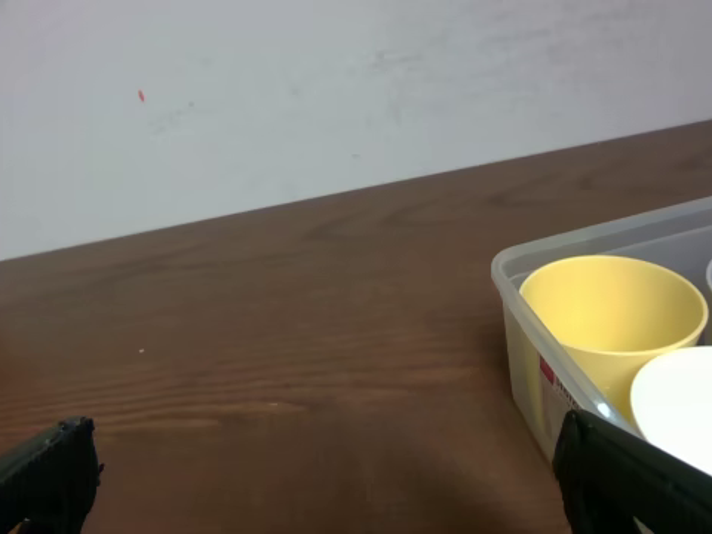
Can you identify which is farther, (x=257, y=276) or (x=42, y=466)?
(x=257, y=276)

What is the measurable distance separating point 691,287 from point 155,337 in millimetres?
383

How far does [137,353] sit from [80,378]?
4.9 cm

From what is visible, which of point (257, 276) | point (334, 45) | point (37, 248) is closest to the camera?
point (257, 276)

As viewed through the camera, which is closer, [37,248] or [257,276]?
[257,276]

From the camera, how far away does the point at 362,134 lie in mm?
568

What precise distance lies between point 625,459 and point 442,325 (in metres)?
0.294

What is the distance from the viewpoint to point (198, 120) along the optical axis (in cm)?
54.4

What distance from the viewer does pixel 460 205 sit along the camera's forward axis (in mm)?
526

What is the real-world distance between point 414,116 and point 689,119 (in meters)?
0.323

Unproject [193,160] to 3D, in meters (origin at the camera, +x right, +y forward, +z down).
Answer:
(-0.196, 0.567, -0.128)

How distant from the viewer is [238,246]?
1.752 feet

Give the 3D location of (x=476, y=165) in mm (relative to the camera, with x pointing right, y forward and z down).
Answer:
(146, 600, -124)

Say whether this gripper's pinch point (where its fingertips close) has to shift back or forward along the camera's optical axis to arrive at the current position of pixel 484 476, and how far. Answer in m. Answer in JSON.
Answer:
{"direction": "forward", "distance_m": 0.168}

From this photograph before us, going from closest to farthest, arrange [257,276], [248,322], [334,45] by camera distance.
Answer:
1. [248,322]
2. [257,276]
3. [334,45]

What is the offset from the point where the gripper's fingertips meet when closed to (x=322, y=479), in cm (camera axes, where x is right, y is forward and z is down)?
(-1.1, 18.0, 8.8)

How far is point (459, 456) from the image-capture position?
276mm

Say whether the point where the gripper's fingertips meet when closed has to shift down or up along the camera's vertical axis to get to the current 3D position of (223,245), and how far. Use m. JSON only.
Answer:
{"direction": "up", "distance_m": 0.059}

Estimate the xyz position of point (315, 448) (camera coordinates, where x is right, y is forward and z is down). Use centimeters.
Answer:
(-2.5, 29.3, 11.1)

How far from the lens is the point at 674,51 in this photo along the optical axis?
1.808 feet

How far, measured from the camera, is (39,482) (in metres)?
0.072

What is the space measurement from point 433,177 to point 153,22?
357mm

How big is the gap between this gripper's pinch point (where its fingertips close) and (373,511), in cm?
18.8

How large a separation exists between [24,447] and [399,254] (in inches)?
15.92

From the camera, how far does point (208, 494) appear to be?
0.905 ft

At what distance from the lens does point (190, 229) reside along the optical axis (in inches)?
23.44

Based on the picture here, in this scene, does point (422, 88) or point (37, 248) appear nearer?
point (422, 88)
